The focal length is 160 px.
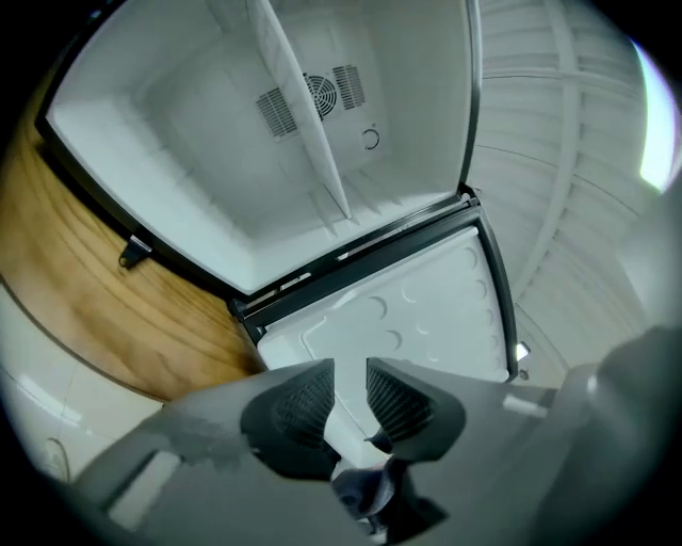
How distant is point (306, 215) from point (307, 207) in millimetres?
28

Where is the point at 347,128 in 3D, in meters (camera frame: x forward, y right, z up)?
(0.269, 0.000, 0.316)

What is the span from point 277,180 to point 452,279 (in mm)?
402

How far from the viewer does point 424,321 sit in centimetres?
24.2

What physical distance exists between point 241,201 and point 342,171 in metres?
0.25

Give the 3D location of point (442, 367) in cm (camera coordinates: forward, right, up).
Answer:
(24.6, 17.2, -16.4)

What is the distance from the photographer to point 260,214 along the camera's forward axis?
35.2cm

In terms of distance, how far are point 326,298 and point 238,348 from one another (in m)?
0.18

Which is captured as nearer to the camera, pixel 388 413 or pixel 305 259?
pixel 388 413

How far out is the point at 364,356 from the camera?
24.5 centimetres

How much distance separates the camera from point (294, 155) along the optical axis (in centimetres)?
28.3

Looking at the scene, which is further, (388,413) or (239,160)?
(239,160)

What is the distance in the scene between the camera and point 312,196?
0.33 metres

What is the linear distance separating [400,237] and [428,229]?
4.5 cm

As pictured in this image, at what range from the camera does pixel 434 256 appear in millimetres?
219

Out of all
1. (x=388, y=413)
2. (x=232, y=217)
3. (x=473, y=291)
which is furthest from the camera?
(x=232, y=217)

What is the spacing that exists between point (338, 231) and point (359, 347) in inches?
7.41

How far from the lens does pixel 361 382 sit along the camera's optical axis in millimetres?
248

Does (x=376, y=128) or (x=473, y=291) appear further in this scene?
(x=376, y=128)

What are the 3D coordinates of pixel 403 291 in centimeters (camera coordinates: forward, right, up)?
(23.9, 8.5, -2.2)

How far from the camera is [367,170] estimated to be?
0.32 m

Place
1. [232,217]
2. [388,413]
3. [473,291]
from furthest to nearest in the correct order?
1. [232,217]
2. [473,291]
3. [388,413]

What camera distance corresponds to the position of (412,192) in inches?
10.02
